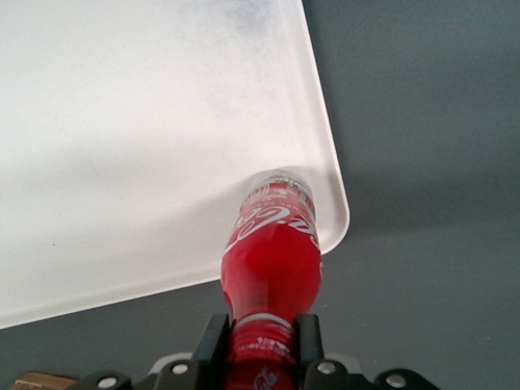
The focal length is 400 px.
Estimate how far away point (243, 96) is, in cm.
28.6
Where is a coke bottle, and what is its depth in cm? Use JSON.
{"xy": [271, 261], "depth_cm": 18.4}
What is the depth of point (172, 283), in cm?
34.1
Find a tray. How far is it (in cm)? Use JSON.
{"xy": [103, 127], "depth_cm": 29.3}
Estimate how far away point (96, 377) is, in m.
0.104
